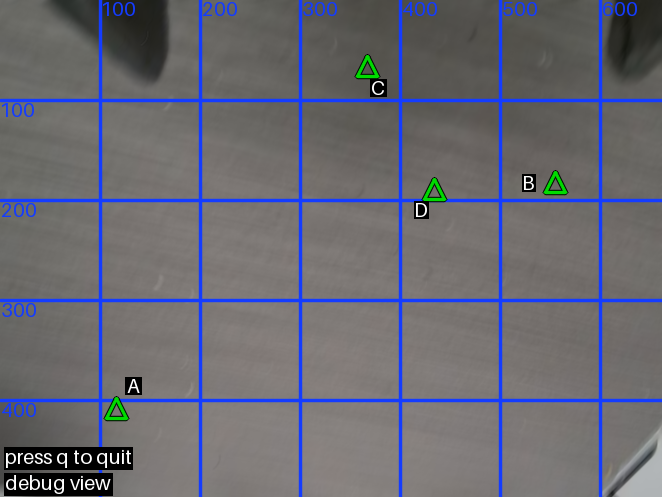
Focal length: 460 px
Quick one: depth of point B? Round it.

Point B sits about 18 centimeters away.

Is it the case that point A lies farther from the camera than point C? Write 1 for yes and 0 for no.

1

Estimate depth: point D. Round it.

About 19 centimeters from the camera.

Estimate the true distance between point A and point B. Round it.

The distance is about 28 centimeters.

